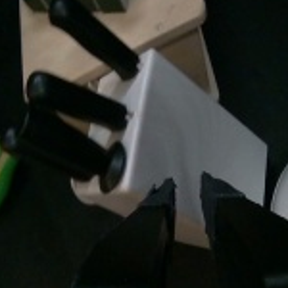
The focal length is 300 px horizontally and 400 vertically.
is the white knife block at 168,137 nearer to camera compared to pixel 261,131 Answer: yes
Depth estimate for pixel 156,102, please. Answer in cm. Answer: 18.6
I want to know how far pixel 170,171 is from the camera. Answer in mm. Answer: 187
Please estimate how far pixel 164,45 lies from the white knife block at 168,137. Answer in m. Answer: 0.072
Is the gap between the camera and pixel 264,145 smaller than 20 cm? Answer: no
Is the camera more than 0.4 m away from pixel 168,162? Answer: no
